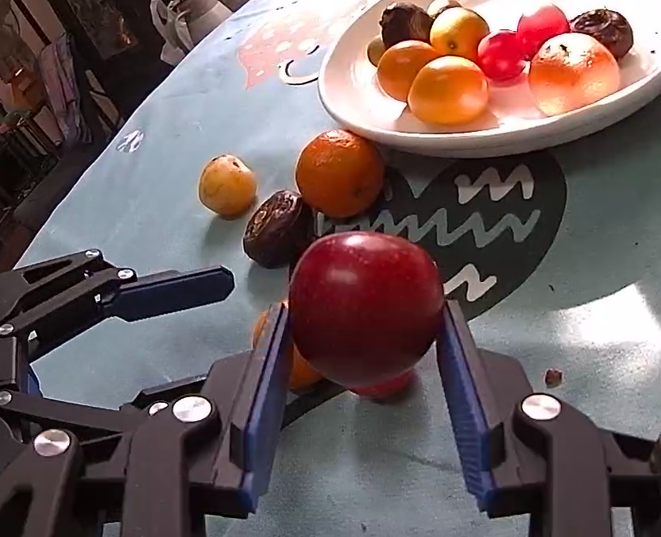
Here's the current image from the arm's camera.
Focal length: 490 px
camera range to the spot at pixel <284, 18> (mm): 499
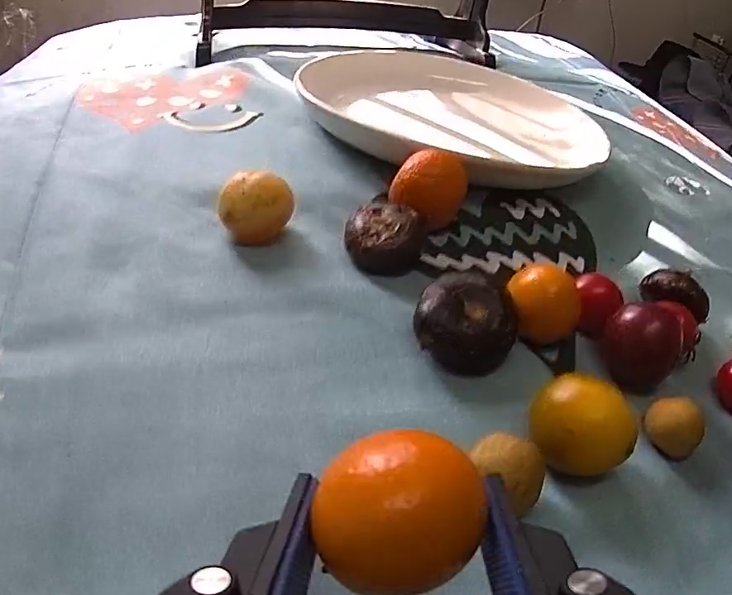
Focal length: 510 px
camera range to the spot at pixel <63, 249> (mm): 236
